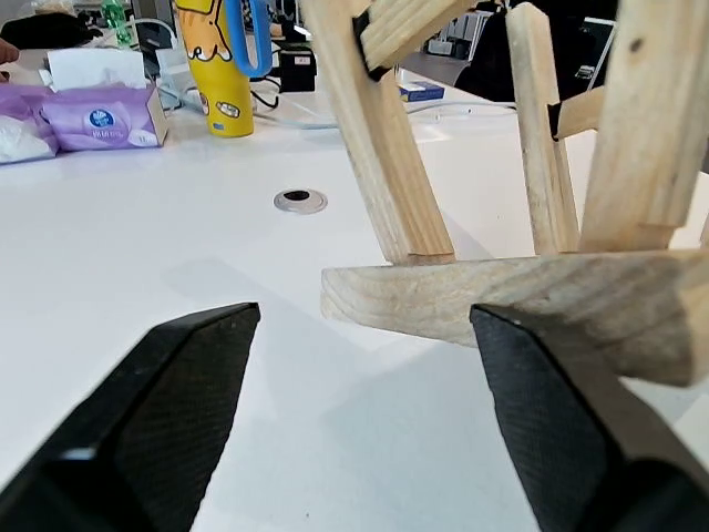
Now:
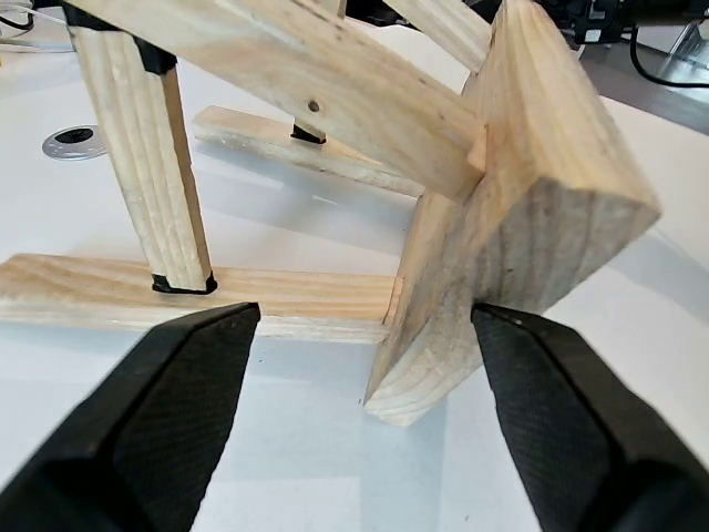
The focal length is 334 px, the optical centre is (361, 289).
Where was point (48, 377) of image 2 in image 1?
hidden
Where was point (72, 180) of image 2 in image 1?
[288, 230]
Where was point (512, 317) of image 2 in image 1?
on the gripper
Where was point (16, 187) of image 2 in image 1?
[250, 227]
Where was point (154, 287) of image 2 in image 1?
moved
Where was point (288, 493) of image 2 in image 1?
out of view
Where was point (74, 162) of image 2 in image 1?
[291, 216]
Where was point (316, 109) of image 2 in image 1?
moved
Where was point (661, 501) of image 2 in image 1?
on the gripper
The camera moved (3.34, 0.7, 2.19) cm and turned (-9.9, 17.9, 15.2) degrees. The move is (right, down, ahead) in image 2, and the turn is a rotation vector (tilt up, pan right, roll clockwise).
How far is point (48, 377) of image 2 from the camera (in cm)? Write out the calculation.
Same point in image 1: hidden, so can't triangulate
Depth: about 15.7 cm
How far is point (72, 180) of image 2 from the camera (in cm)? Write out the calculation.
Same point in image 1: (288, 230)
Lens distortion: small
Without the rotation = (288, 230) rotated by (9.9, -17.9, -15.2) degrees = (136, 197)
Disparity in x = 136 - 72 = 64 px
Pixels from centre = 136 - 361 = -225 px
Depth = (focal length * move right - pixels from centre * move ahead) / disparity = (334 * 3.34 - (-225) * 2.19) / 64 = (1115.56 - (-492.75)) / 64 = 1608.31 / 64 = 25.1 cm
